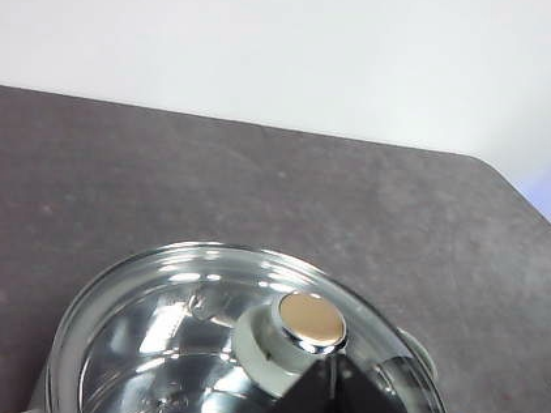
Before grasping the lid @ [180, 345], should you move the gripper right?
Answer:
No
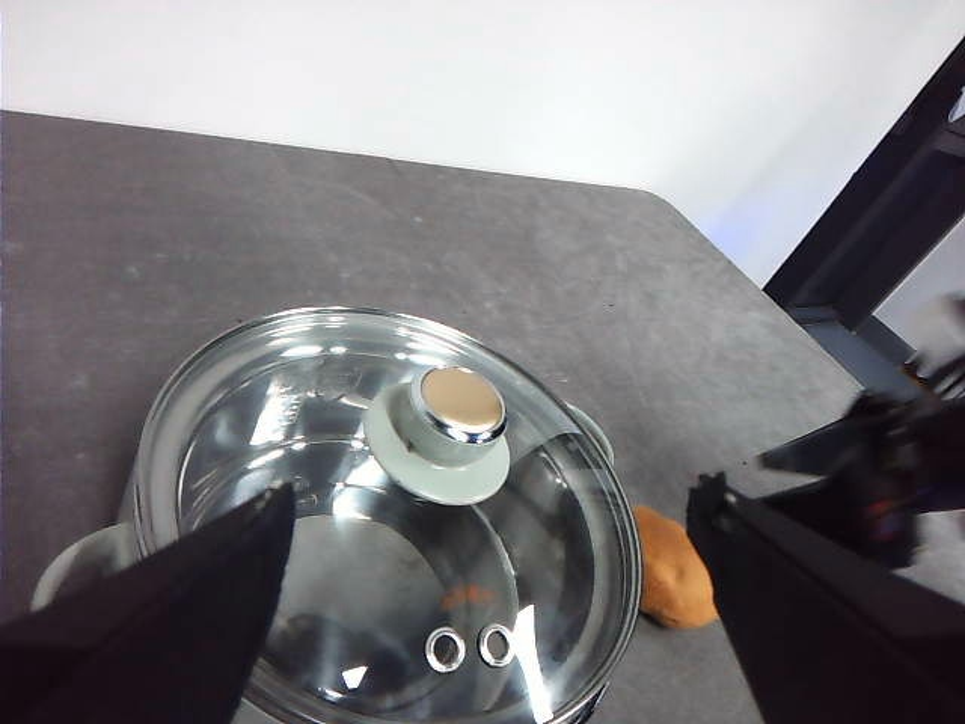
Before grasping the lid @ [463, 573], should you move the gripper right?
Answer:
No
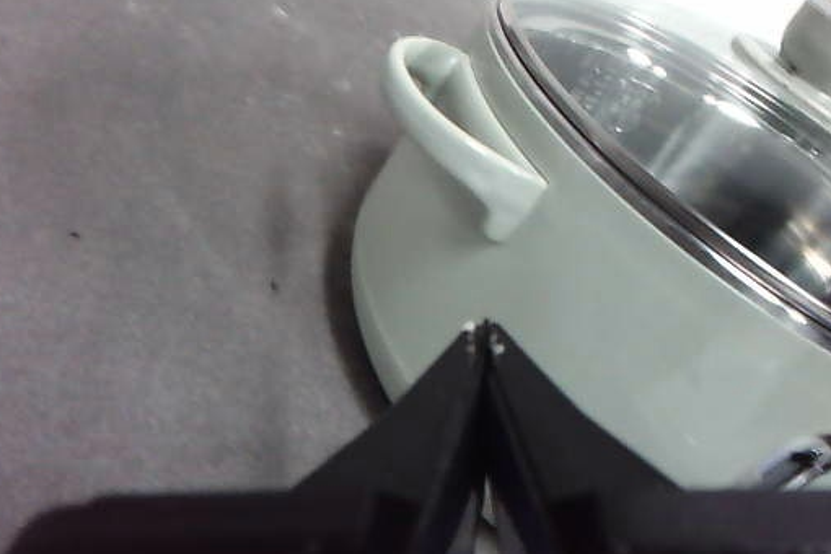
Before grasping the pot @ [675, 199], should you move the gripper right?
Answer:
Yes
